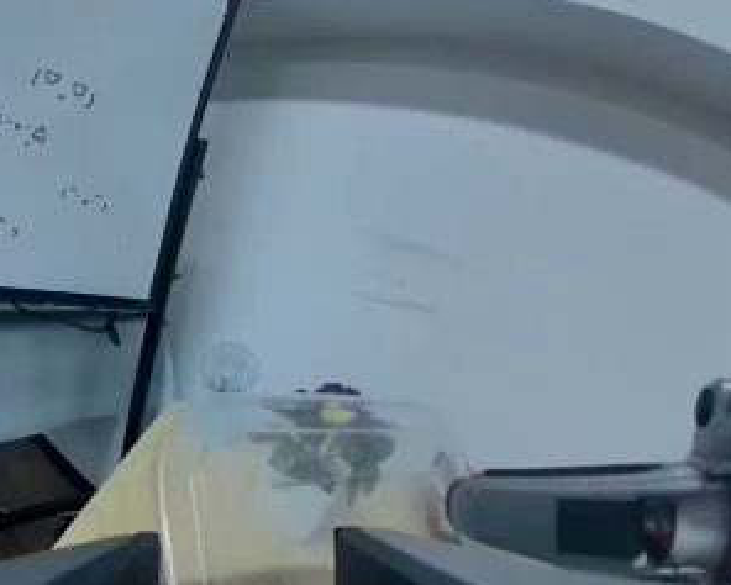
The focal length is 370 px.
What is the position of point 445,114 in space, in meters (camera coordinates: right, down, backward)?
(0.158, -0.324, -0.688)

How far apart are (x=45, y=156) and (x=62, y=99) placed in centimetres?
8.3

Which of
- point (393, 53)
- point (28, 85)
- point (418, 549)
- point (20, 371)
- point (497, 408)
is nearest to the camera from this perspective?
point (418, 549)

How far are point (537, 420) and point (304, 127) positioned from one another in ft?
2.316

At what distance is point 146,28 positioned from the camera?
17.49 inches

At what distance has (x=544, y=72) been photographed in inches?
25.26

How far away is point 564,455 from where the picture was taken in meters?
0.591

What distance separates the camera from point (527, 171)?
644mm

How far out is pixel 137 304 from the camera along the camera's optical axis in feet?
1.828

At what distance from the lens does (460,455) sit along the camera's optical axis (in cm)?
63.7

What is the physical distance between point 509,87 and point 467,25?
0.128 m

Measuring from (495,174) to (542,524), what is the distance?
633 millimetres

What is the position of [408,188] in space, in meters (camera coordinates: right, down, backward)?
(0.082, -0.188, -0.699)

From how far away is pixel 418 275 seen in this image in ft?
2.243

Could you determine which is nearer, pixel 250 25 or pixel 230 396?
pixel 230 396

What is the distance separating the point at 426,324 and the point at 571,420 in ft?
0.955

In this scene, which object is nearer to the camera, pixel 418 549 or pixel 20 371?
pixel 418 549

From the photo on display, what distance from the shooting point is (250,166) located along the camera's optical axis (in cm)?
79.7

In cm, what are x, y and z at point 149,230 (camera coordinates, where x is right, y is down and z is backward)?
(-35.1, -11.4, -54.8)

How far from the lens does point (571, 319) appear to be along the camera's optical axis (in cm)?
61.0

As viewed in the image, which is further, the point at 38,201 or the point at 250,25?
the point at 250,25

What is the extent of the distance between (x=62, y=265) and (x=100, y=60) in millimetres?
307

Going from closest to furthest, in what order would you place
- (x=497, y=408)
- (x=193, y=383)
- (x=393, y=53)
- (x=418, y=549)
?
(x=418, y=549)
(x=497, y=408)
(x=393, y=53)
(x=193, y=383)
